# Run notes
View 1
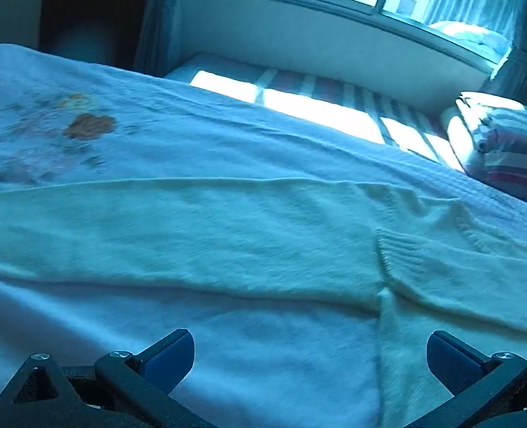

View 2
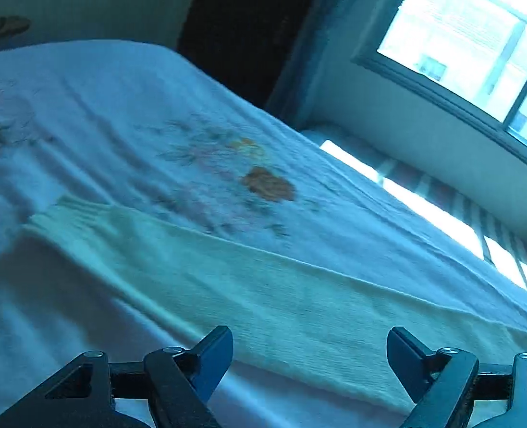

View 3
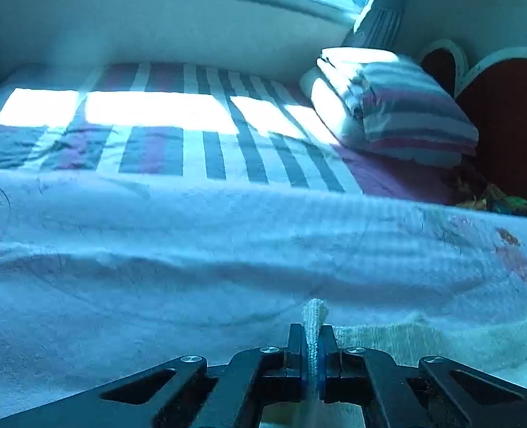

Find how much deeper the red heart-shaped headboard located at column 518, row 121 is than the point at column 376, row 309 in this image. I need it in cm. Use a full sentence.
Depth-wise, the red heart-shaped headboard located at column 518, row 121 exceeds the point at column 376, row 309 by 92 cm.
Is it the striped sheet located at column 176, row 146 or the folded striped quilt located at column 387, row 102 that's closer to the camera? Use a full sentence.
Out of the striped sheet located at column 176, row 146 and the folded striped quilt located at column 387, row 102, closest to the camera is the striped sheet.
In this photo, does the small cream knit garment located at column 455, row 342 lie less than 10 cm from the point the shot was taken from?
no
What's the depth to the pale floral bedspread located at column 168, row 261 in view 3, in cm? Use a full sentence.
The distance from the camera to the pale floral bedspread located at column 168, row 261 in view 3 comes out to 19 cm.
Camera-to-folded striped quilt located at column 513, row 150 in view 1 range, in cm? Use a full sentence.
The depth of the folded striped quilt located at column 513, row 150 in view 1 is 109 cm.
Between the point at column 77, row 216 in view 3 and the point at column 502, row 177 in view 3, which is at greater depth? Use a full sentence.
In terms of distance to the camera, between the point at column 77, row 216 in view 3 and the point at column 502, row 177 in view 3 the larger belongs to the point at column 502, row 177 in view 3.
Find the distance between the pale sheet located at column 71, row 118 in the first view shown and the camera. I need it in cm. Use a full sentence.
The photo places the pale sheet located at column 71, row 118 in the first view shown at a depth of 32 cm.
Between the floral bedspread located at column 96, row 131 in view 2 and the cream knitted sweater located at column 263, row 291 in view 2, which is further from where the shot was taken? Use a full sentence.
Of the cream knitted sweater located at column 263, row 291 in view 2 and the floral bedspread located at column 96, row 131 in view 2, the one farther from the camera is the floral bedspread.
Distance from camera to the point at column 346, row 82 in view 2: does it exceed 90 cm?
yes
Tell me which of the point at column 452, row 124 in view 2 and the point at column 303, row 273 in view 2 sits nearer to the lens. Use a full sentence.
In the depth comparison of the point at column 452, row 124 in view 2 and the point at column 303, row 273 in view 2, the closer one is the point at column 303, row 273 in view 2.
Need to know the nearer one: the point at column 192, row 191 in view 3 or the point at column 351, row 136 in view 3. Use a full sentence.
From the camera's viewpoint, the closer of the point at column 192, row 191 in view 3 and the point at column 351, row 136 in view 3 is the point at column 192, row 191 in view 3.
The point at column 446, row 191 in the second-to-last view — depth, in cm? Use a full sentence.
The camera is separated from the point at column 446, row 191 in the second-to-last view by 166 cm.
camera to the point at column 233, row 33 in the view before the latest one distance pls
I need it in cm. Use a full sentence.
The point at column 233, row 33 in the view before the latest one has a depth from the camera of 206 cm.
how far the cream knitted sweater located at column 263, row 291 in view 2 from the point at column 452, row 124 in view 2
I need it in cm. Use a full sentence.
The direct distance between the cream knitted sweater located at column 263, row 291 in view 2 and the point at column 452, row 124 in view 2 works out to 179 cm.
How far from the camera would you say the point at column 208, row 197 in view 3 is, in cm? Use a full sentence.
From the lens, the point at column 208, row 197 in view 3 is about 25 cm away.
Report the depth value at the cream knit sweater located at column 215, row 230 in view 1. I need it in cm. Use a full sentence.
As far as I can tell, the cream knit sweater located at column 215, row 230 in view 1 is 23 cm from the camera.
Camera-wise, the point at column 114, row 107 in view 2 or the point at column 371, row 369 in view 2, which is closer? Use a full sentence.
In the depth comparison of the point at column 114, row 107 in view 2 and the point at column 371, row 369 in view 2, the closer one is the point at column 371, row 369 in view 2.
